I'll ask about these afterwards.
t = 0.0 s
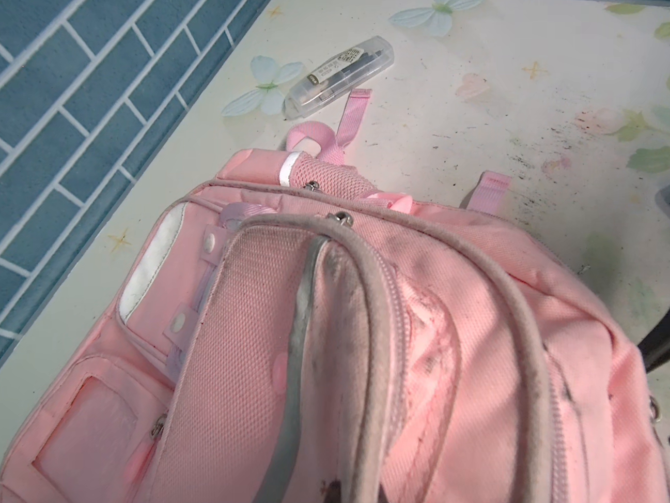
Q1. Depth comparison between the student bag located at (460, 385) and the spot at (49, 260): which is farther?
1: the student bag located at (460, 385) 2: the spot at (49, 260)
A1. 2

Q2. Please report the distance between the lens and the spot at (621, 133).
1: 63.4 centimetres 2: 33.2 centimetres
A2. 2

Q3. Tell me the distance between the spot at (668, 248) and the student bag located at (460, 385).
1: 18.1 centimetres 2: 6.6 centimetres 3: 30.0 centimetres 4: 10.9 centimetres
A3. 3

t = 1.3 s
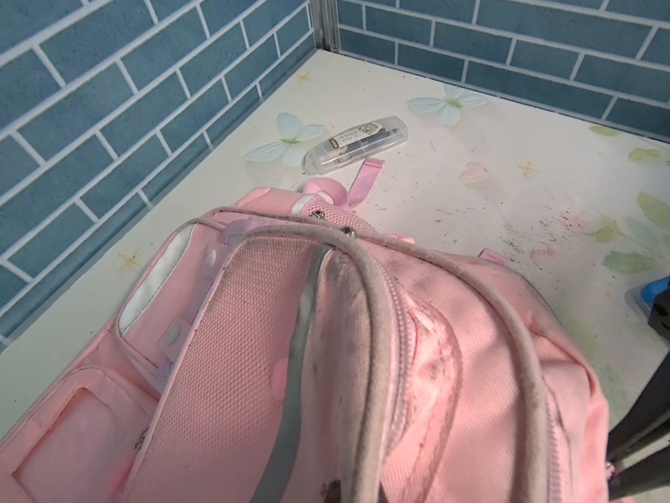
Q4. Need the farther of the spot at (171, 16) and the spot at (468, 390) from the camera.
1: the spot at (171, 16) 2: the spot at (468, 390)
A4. 1

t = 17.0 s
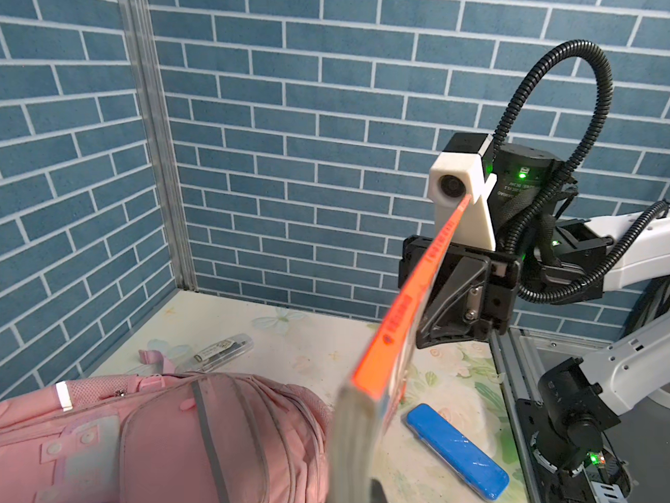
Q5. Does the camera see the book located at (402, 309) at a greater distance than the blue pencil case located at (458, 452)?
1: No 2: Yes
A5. 1

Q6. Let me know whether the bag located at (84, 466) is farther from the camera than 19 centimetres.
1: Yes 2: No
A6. 1

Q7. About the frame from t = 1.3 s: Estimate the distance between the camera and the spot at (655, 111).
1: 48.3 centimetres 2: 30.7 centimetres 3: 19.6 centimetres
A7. 1

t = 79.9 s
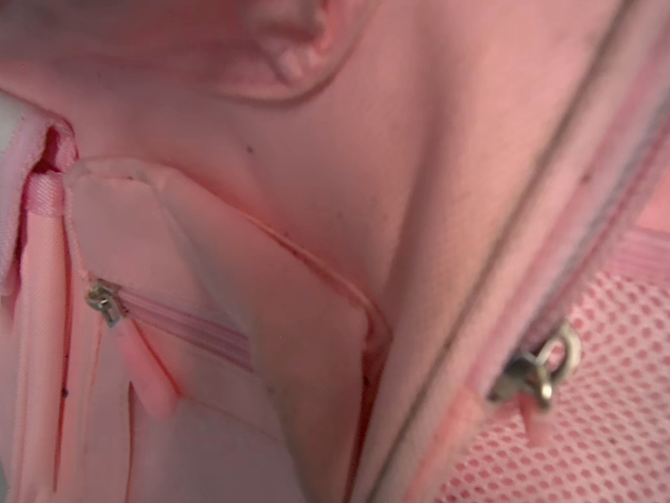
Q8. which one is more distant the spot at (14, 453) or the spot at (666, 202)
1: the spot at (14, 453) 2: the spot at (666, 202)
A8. 1

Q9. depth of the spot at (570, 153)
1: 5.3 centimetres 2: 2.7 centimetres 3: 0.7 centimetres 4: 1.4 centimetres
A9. 1

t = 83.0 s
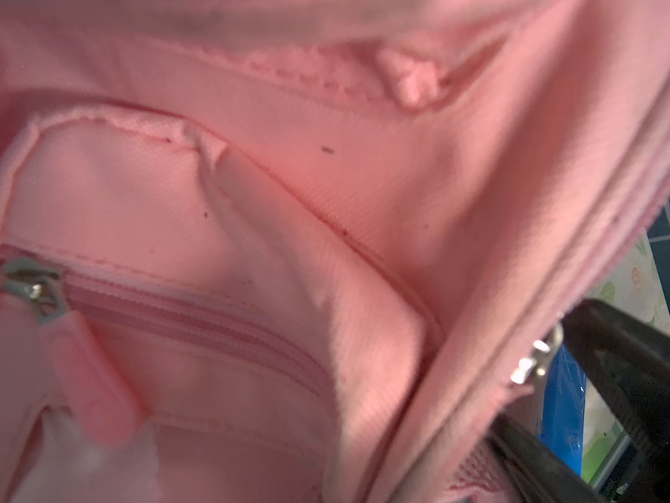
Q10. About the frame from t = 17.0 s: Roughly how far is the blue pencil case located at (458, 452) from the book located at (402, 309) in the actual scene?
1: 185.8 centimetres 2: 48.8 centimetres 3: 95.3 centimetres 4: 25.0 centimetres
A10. 2

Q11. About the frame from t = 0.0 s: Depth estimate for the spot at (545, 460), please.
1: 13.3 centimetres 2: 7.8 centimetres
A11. 2

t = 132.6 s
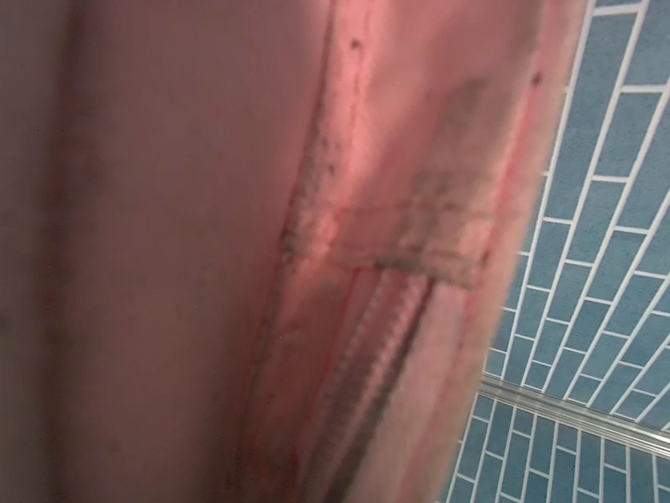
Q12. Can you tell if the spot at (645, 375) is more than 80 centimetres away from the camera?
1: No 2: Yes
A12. 1

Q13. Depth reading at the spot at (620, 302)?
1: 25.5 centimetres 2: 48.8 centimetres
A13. 2

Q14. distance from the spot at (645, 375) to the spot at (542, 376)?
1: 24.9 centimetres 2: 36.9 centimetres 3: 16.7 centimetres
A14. 3

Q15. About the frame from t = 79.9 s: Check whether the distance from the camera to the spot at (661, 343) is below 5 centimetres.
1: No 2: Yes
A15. 1

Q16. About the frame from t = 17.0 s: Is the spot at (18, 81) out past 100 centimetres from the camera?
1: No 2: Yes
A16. 1

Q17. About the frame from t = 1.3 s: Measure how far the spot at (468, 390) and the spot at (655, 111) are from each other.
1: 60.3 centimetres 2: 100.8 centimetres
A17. 1

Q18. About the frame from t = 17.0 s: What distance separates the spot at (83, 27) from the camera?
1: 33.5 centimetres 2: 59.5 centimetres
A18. 2

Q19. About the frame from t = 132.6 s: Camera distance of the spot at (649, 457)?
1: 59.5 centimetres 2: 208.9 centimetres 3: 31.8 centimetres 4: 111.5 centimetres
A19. 1

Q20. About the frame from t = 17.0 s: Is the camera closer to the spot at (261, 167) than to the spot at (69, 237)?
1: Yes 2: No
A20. 2

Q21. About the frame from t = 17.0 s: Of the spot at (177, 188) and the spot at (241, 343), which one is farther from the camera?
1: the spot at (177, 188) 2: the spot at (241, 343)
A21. 1

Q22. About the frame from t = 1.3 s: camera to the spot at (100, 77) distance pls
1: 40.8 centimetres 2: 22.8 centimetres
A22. 1

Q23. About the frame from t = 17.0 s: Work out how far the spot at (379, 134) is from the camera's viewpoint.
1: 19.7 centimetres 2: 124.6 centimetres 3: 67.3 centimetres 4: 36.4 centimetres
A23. 3

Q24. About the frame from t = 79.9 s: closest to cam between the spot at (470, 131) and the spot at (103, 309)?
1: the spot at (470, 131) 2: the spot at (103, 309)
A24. 1

